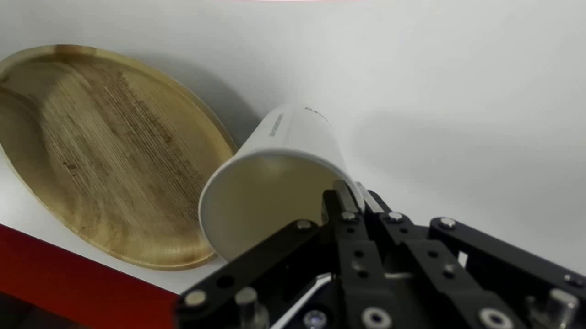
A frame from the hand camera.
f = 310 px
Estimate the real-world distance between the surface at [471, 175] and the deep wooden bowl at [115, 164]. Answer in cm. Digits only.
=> 34.1
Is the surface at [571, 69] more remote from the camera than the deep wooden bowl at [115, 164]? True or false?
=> False
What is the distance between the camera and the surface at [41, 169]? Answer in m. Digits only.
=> 0.345
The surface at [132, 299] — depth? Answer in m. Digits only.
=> 0.490
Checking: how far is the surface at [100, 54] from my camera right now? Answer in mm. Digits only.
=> 232
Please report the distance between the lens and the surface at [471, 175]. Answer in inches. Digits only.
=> 10.4
